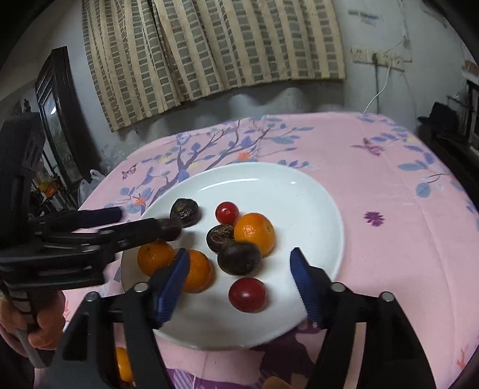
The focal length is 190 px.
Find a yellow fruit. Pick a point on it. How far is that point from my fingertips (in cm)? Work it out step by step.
Where the fingertips would meet: pixel (242, 254), depth ~ 12.9 cm
Yellow fruit: pixel (253, 227), depth ~ 16.7 cm
Ahead = object depth - fingertip depth = 16.7 - 12.9 = 3.8 cm
Right of the fingertips ~ 1.1 cm
Down from the fingertips ~ -1.5 cm
Total distance = sqrt(ahead**2 + right**2 + down**2) = sqrt(3.8**2 + 1.1**2 + (-1.5)**2) = 4.2 cm
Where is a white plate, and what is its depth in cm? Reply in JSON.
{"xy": [303, 214], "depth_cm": 20.5}
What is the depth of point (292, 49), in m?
0.513
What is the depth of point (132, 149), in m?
1.086
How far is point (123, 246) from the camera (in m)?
0.105
